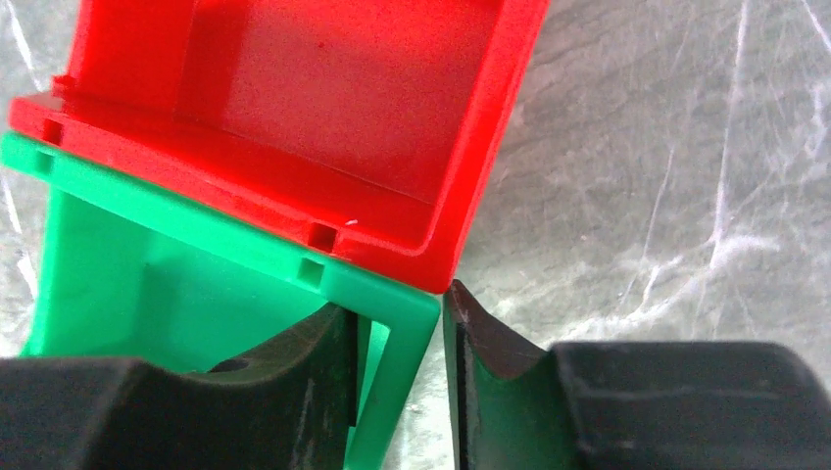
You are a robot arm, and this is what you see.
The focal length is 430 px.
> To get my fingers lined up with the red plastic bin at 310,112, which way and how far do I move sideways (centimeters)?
Left 4.5 centimeters.
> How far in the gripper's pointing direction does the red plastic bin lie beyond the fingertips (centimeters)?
8.0 centimeters.
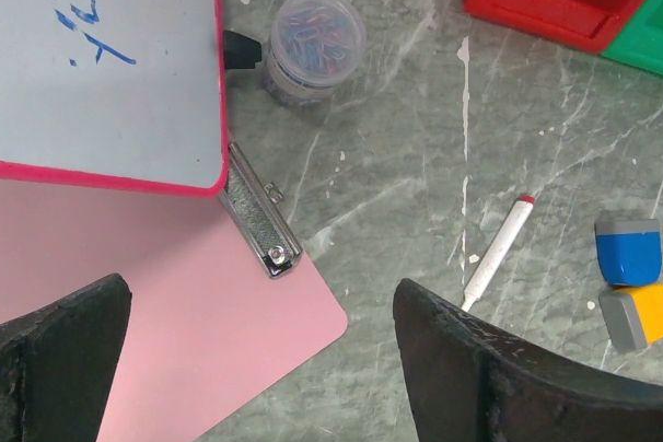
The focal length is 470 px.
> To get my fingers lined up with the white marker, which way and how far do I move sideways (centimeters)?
Right 19.4 centimeters.
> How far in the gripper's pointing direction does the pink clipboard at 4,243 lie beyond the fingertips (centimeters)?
9.6 centimeters.
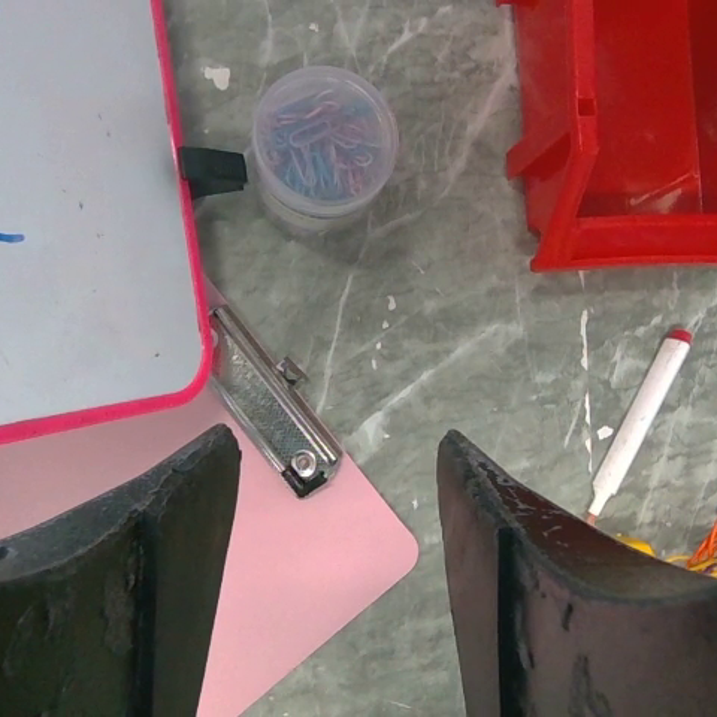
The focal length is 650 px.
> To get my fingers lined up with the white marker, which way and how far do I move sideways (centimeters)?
Right 16.2 centimeters.
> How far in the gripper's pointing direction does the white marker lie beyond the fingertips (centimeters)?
13.1 centimeters.
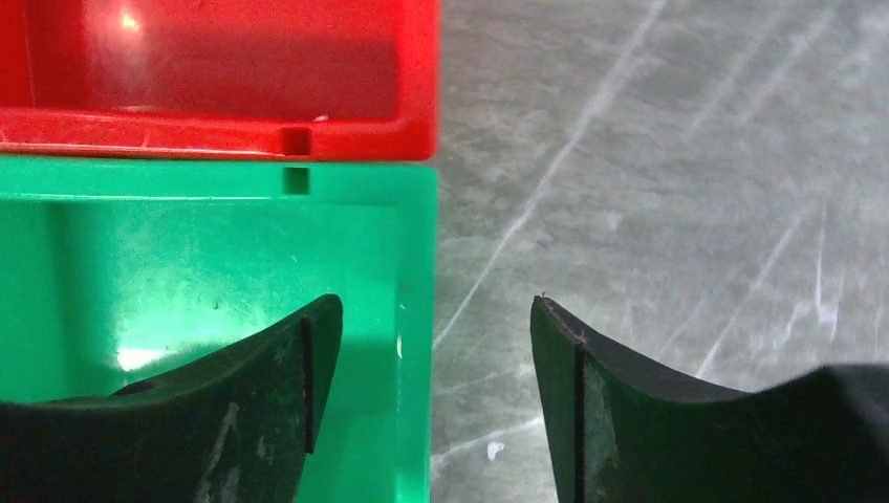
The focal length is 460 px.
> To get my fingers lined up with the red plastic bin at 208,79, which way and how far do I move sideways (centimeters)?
Left 9.2 centimeters.
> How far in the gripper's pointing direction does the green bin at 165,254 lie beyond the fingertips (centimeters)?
3.7 centimeters.
